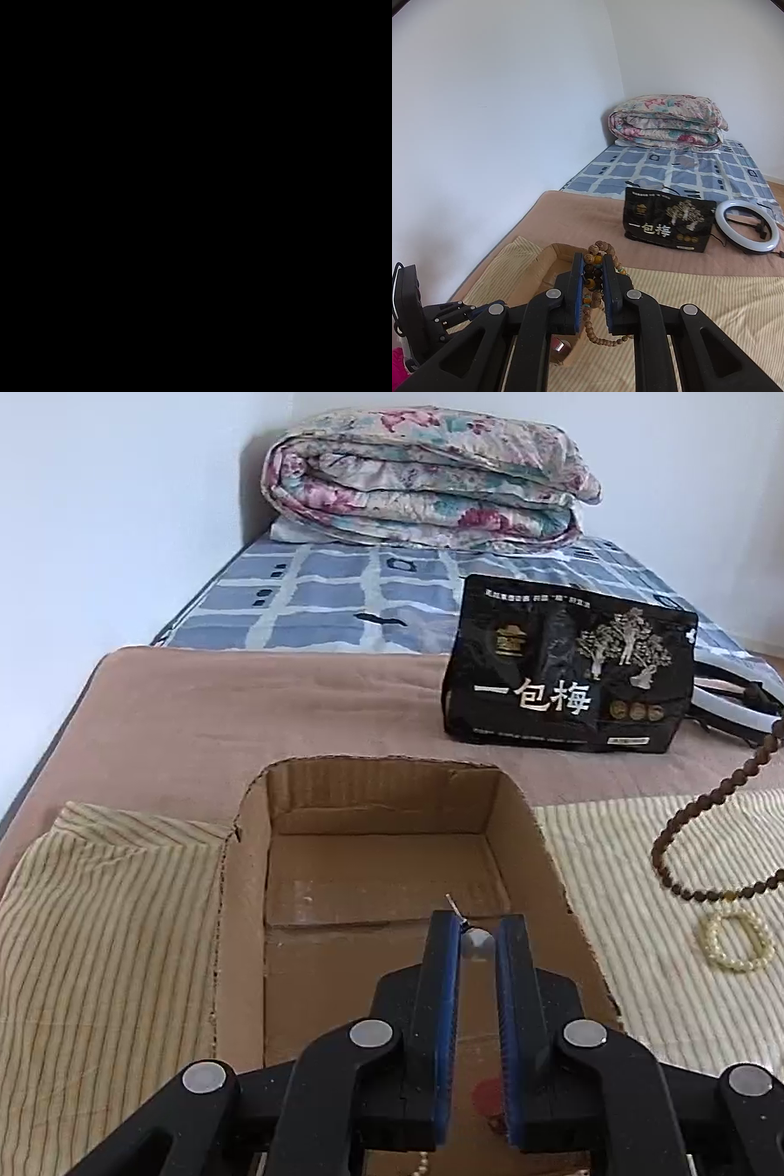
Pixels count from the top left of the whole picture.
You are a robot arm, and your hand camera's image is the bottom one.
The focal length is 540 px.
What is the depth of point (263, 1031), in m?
0.244
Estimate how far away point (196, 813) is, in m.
0.364
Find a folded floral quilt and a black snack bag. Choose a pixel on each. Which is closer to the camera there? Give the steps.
Folded floral quilt: pixel (428, 477), depth ≈ 100.2 cm
Black snack bag: pixel (567, 678), depth ≈ 47.6 cm
Compare the depths: 47.6 < 100.2
Answer: black snack bag
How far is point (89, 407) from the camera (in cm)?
32.3
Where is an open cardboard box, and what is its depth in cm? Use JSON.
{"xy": [244, 904], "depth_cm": 27.0}
